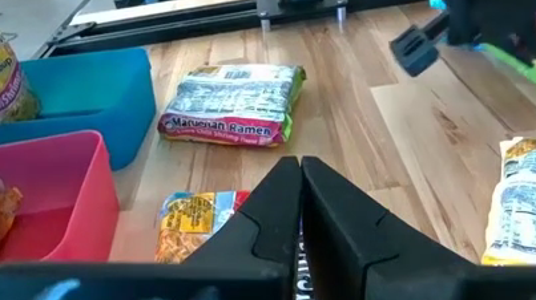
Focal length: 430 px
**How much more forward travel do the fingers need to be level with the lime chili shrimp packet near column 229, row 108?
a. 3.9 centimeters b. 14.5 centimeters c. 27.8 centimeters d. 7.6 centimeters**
c

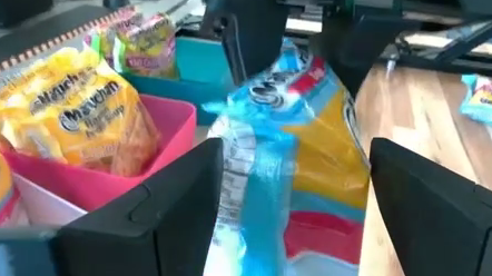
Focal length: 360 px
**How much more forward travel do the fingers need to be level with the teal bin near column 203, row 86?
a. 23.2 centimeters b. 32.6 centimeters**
b

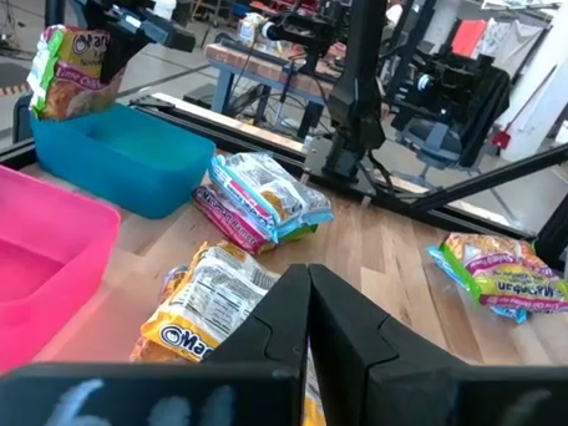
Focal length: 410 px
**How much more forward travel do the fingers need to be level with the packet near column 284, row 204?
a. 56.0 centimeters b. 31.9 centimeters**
b

